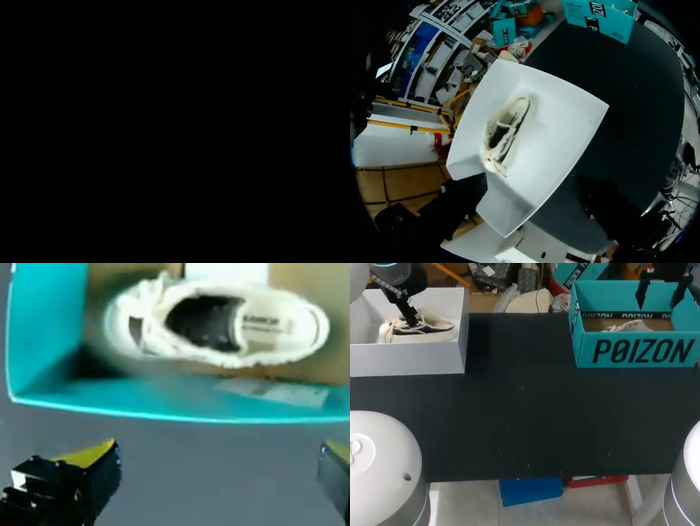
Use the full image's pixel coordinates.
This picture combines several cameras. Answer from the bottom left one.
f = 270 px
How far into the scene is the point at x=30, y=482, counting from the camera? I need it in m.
roughly 0.078 m

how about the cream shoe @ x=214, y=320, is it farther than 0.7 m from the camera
no

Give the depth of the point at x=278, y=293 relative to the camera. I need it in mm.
roughly 263 mm

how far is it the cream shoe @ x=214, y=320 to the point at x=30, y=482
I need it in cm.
roughly 23.7 cm

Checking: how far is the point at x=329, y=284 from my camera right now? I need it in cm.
roughly 29.5 cm

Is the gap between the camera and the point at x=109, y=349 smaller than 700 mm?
yes

